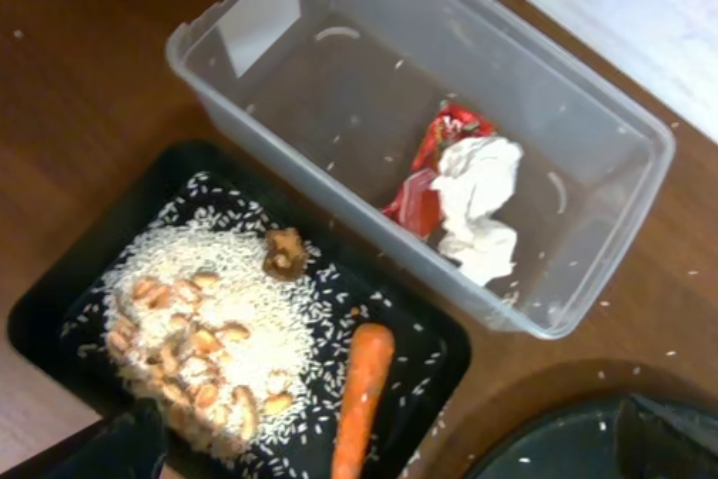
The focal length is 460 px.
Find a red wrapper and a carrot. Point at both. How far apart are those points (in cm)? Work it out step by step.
Red wrapper: pixel (433, 143), depth ≈ 39.8 cm
Carrot: pixel (361, 414), depth ≈ 32.7 cm
Gap in the image plane ≈ 21.7 cm
Depth gap = 39.8 - 32.7 = 7.1 cm
Distance = √(gap in the image plane² + depth gap²) = √(21.7² + 7.1²) = 22.8 cm
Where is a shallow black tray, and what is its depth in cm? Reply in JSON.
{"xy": [71, 285], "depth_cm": 33.2}
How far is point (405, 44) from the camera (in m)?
0.42
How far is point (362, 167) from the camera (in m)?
0.40
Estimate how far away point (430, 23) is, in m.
0.38
